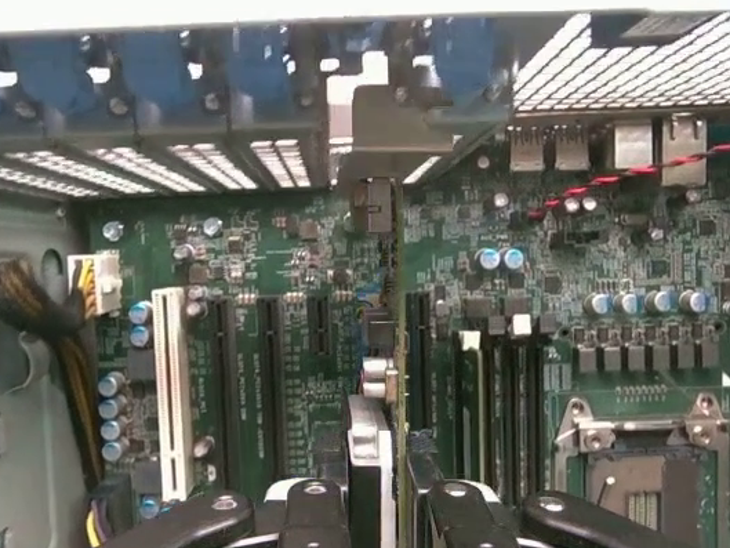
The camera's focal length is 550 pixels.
**Which of these is closer to the viewer: the spot at pixel (722,508) or the spot at pixel (571,46)?**
the spot at pixel (571,46)

**Report the depth value at the spot at pixel (558,481).**
232 mm

**Give the depth of the spot at pixel (562,302) relative to the camera.**
232 mm

**What's the depth of the spot at pixel (589,134) in this frame?**
218 mm

**Less than 100 mm from the camera: is that where the spot at pixel (278,17) is?**
yes

**I want to know how far the spot at pixel (40,134) is from the camera.**
115 mm

**Work out how far the spot at pixel (562,302) is from the spot at pixel (589,134).**
69 mm

